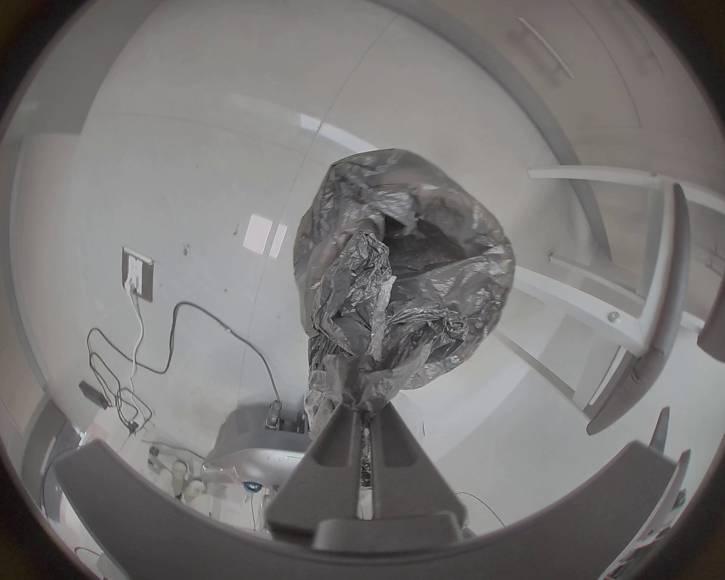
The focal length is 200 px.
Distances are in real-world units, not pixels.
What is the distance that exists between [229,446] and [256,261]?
0.443m

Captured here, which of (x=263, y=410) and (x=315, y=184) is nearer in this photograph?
(x=315, y=184)

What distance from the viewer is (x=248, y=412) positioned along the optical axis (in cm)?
46.2

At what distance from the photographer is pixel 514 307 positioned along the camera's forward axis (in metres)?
0.582

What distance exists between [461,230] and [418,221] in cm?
4.2

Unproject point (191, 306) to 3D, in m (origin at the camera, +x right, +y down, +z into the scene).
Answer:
(-0.411, 0.041, 0.377)

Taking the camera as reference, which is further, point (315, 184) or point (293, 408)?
point (293, 408)

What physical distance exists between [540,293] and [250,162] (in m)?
0.528

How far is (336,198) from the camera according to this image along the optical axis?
0.152 m

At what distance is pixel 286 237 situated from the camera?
370 millimetres

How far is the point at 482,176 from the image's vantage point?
0.388 metres

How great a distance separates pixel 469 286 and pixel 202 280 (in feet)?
1.652

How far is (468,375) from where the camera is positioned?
0.673 metres

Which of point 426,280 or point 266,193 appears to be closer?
point 426,280

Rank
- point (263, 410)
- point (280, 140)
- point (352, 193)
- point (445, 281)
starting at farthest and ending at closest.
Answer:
point (263, 410), point (280, 140), point (445, 281), point (352, 193)

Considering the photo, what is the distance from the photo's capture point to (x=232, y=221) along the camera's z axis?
335mm

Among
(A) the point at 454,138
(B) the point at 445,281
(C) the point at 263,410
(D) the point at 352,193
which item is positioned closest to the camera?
(D) the point at 352,193

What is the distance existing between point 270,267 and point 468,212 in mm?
369

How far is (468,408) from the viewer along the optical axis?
0.786 meters

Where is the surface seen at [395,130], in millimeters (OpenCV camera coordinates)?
(69, -322, 324)

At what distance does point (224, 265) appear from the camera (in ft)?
1.190

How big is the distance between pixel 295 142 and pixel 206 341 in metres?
0.513

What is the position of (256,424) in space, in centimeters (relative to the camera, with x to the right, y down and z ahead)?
(-26.4, 34.1, 39.4)
